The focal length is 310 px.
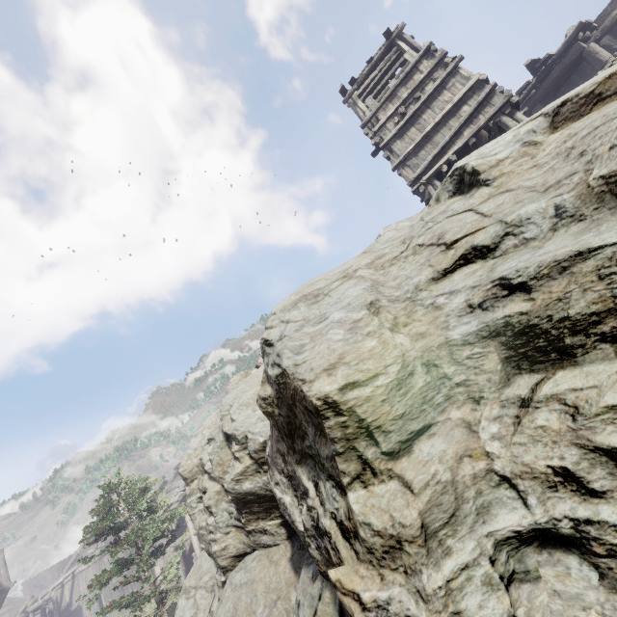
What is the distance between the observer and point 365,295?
316cm

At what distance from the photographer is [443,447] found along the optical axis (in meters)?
2.24

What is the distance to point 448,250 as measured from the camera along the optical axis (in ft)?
10.1

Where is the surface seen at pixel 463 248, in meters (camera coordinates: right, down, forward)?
(1.49, -0.58, 2.97)

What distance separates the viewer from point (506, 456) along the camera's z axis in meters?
2.06

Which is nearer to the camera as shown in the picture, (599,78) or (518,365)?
(518,365)

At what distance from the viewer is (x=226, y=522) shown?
7164 mm

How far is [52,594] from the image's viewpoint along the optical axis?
2864cm

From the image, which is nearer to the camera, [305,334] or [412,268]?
[305,334]

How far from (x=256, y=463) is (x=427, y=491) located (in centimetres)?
494

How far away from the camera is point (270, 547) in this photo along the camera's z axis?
660 centimetres

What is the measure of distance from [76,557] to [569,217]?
51.7m

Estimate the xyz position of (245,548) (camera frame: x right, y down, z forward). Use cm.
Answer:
(-142, 538, 693)

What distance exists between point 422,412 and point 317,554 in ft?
5.71

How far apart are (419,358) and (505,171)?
2.49m

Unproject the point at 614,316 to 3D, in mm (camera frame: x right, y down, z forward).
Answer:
(1962, 53, 1978)

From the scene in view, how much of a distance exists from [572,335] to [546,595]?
1563mm

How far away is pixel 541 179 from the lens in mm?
2934

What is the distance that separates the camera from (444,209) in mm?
3799

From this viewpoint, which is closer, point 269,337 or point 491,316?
point 491,316

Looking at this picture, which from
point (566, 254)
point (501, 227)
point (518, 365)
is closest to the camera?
point (566, 254)

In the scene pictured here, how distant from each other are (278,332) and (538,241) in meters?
2.60

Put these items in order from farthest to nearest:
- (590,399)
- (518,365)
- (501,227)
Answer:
(501,227) > (518,365) > (590,399)
